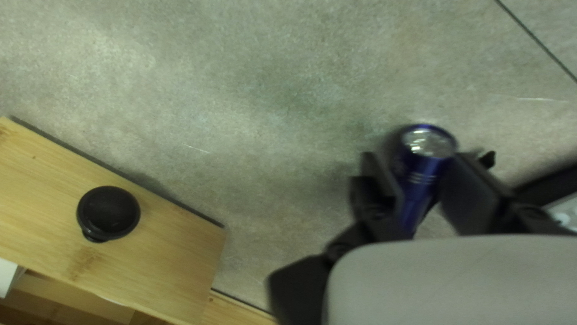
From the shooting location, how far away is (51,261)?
163 mm

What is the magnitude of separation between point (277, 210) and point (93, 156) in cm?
12.6

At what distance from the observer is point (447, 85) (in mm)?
144

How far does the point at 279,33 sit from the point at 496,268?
11.4 cm

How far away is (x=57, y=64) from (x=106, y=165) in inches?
2.87

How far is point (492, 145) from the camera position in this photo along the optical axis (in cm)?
16.3

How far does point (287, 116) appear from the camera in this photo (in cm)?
16.6

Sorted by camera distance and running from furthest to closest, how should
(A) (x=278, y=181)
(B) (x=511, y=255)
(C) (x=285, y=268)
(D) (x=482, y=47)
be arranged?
(A) (x=278, y=181), (D) (x=482, y=47), (C) (x=285, y=268), (B) (x=511, y=255)

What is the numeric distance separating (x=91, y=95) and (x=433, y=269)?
0.601ft

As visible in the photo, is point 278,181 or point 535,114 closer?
point 535,114

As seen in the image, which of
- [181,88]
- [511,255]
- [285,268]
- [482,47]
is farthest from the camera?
[181,88]

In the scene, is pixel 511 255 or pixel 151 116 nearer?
pixel 511 255

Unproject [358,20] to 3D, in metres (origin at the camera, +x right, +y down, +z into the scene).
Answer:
(0.028, -0.058, 0.129)

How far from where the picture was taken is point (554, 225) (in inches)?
4.16

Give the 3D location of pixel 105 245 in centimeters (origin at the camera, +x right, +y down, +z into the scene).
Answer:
(-10.4, 4.7, 18.3)

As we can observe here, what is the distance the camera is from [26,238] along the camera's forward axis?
6.37 inches

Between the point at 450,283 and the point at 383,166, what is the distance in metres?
0.080

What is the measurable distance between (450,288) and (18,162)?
216mm

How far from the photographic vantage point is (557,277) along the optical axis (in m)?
0.070

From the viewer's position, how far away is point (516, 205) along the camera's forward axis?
4.60 inches

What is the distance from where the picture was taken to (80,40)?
0.152 meters

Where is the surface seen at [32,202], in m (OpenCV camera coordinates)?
(-0.137, 0.021, 0.172)

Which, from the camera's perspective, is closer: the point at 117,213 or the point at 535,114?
the point at 535,114
